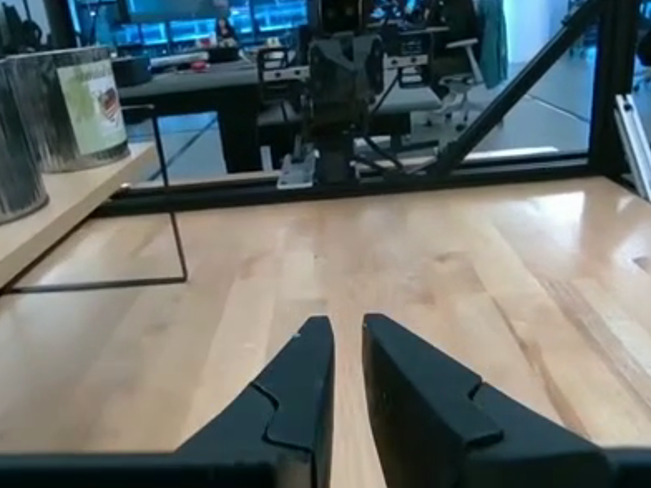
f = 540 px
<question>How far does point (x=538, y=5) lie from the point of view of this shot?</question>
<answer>Looking through the camera, point (x=538, y=5) is about 4.657 meters away.</answer>
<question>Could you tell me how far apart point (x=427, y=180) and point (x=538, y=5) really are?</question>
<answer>The direct distance between point (x=427, y=180) and point (x=538, y=5) works out to 4.679 meters.</answer>
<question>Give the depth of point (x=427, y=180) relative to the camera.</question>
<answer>The range from the camera to point (x=427, y=180) is 0.745 meters.</answer>
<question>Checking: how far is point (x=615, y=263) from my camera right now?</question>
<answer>The z-distance from the camera to point (x=615, y=263) is 0.509 meters.</answer>
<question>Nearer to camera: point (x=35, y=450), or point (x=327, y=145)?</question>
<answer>In this photo, of point (x=35, y=450) and point (x=327, y=145), the one closer to the camera is point (x=35, y=450).</answer>
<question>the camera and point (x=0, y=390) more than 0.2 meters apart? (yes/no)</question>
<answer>Yes</answer>
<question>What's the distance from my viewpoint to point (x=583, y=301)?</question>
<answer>The depth of point (x=583, y=301) is 0.452 meters.</answer>
